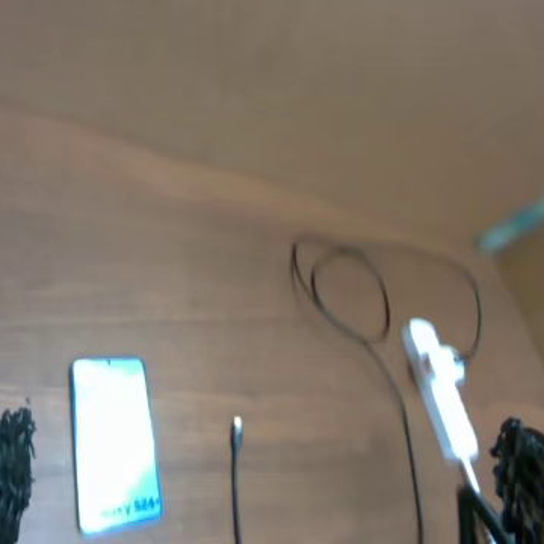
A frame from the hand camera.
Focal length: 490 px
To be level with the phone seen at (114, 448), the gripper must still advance 274 millimetres.
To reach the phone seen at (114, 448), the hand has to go left.
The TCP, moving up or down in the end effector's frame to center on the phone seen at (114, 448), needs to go 282 millimetres down.
